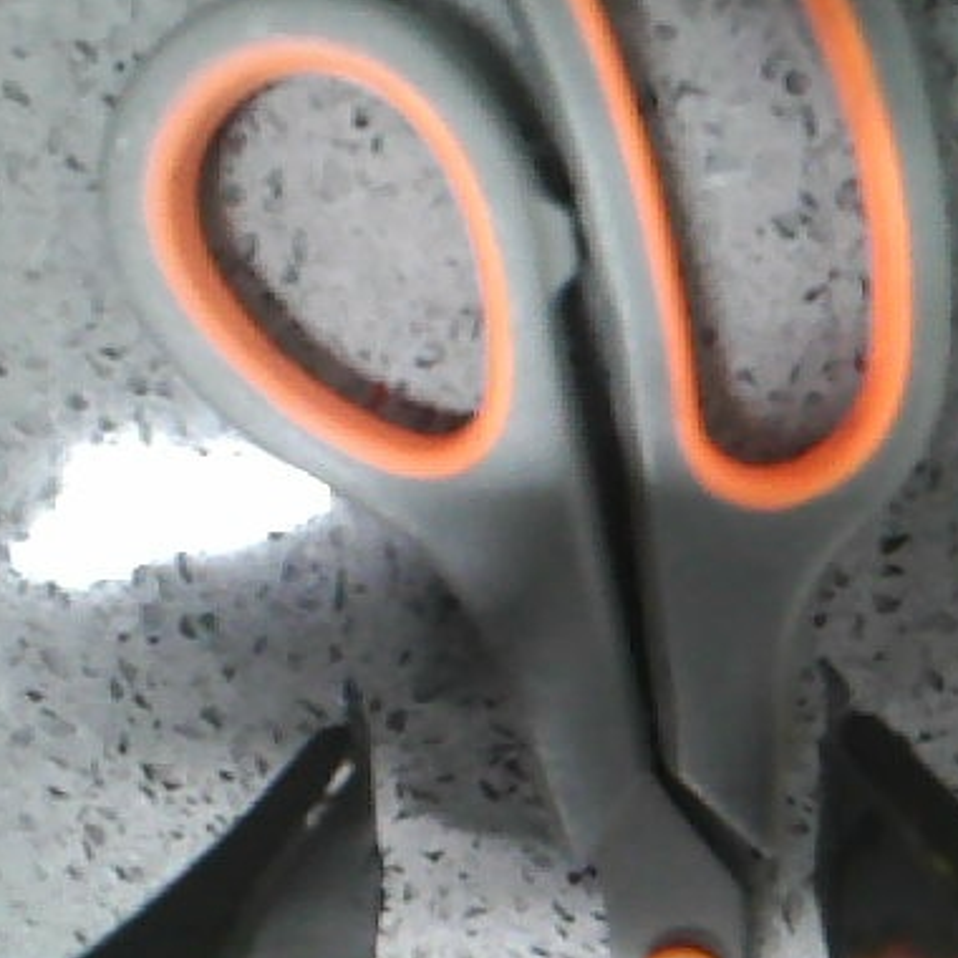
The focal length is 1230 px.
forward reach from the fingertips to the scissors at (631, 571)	0.013 metres.
